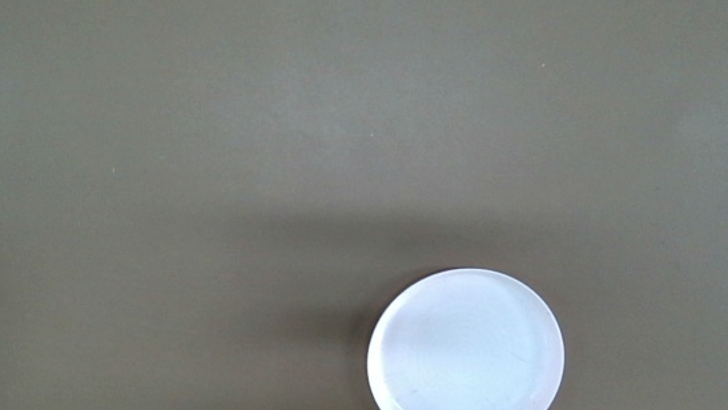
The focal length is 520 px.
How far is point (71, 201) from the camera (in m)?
0.484
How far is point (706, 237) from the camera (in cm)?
47.7
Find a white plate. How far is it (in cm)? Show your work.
Location: (467, 348)
Endpoints: (369, 372), (562, 346)
Span in the image = sqrt((562 - 369)^2 + (372 - 346)^2) = 195 px
Actual span: about 18.5 cm
Depth = focal length * actual span / span in the image = 520 * 18.5 / 195 = 49.3 cm
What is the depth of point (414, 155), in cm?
46.9
